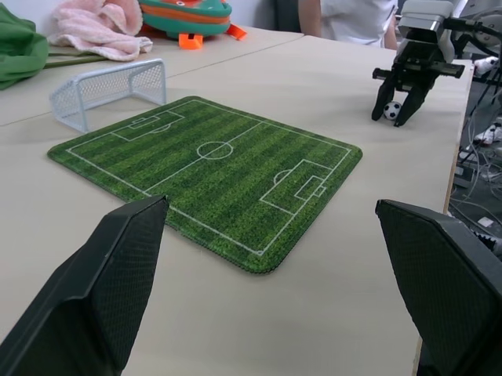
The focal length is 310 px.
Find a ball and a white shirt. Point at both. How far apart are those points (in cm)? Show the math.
Ball: pixel (394, 109), depth: about 38.8 cm
White shirt: pixel (352, 12), depth: about 109.7 cm
Offset across the image: about 56.8 cm
Depth offset = 109.7 - 38.8 = 70.9 cm
Total distance = sqrt(offset across the image^2 + depth offset^2) = sqrt(56.8^2 + 70.9^2) = 90.8 cm
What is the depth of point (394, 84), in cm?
38.8
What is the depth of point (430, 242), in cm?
7.3
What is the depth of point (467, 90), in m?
0.523
